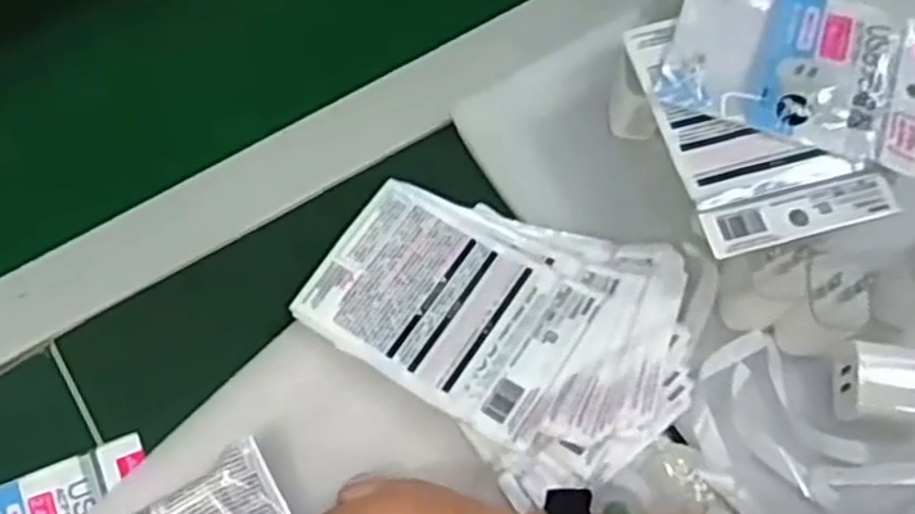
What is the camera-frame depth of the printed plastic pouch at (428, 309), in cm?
46.8
